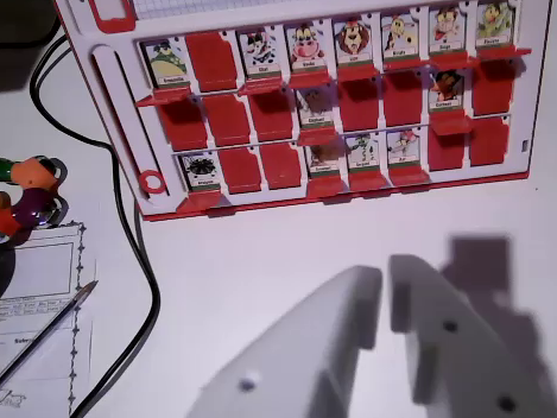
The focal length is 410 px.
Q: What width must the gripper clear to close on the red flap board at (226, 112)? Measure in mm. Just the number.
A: 26
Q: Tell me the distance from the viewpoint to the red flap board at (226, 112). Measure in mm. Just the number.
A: 289
